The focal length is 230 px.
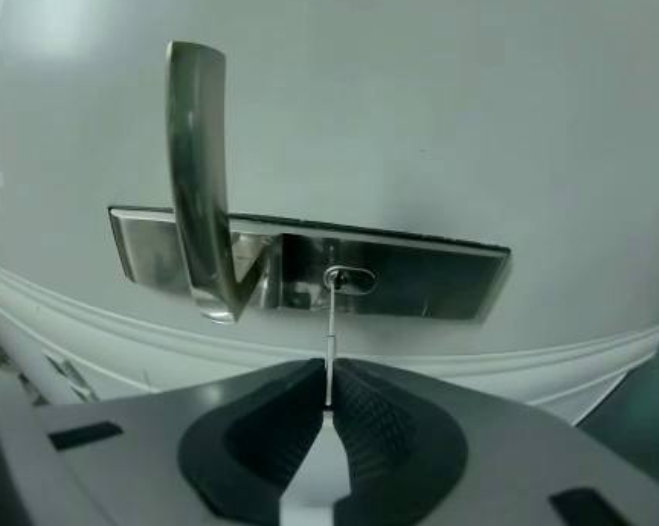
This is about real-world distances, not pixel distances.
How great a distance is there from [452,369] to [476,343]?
0.139 ft

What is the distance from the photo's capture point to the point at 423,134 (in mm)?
121

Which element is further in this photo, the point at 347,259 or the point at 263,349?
the point at 263,349

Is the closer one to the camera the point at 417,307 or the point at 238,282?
the point at 238,282

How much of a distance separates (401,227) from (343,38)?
0.12 metres

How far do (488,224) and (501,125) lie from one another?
0.07 m

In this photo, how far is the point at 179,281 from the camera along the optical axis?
0.552ft

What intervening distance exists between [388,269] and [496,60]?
0.16m

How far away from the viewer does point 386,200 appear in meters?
0.14

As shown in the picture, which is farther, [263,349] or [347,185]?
[263,349]

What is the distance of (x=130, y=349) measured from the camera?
0.729 feet

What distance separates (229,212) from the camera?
0.492 ft

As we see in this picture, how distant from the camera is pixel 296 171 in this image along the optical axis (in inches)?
5.34

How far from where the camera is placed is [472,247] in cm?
15.1

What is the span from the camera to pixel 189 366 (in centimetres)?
22.5

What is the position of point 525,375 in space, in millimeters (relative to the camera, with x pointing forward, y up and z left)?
(237, -156, -262)

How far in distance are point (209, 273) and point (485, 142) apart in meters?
0.18

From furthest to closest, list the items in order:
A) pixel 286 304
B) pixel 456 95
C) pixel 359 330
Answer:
pixel 359 330 → pixel 286 304 → pixel 456 95

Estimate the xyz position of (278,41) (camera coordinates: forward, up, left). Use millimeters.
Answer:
(98, 125, 30)

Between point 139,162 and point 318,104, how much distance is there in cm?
13.3

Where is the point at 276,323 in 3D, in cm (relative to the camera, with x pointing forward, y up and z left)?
(20.0, -5.4, 4.7)

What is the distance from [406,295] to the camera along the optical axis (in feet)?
0.55

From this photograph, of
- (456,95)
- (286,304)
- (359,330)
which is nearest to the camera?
(456,95)
